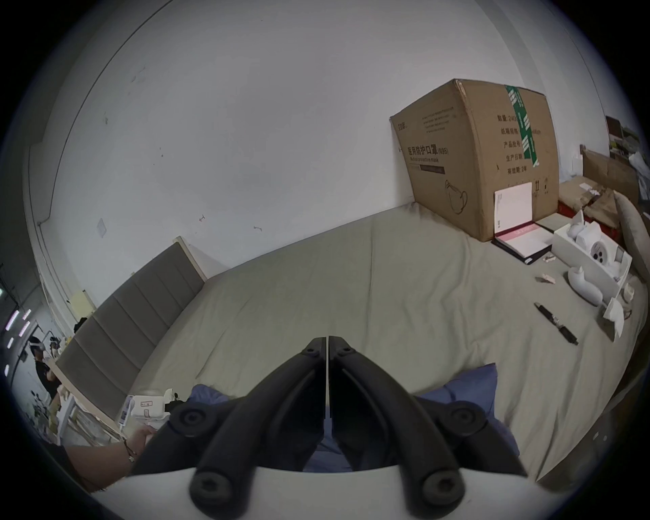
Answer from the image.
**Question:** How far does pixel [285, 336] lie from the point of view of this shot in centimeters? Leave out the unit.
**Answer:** 47.1

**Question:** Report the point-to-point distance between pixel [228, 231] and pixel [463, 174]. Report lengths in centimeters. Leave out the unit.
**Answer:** 123.8

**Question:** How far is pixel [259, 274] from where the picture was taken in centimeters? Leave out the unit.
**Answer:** 90.9

